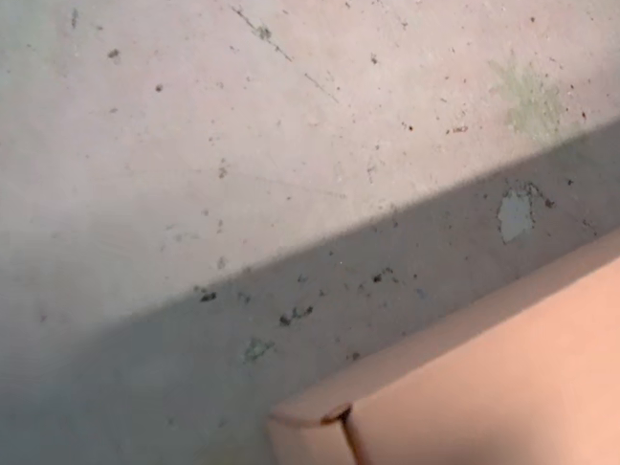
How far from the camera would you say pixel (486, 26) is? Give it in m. approx. 0.172 metres
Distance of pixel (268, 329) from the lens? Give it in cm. approx. 14.3 centimetres
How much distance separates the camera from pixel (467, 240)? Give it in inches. approx. 6.2 inches
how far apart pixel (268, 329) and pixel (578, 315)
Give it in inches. approx. 2.5 inches
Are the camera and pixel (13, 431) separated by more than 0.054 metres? yes
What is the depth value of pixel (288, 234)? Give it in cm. approx. 14.8 centimetres
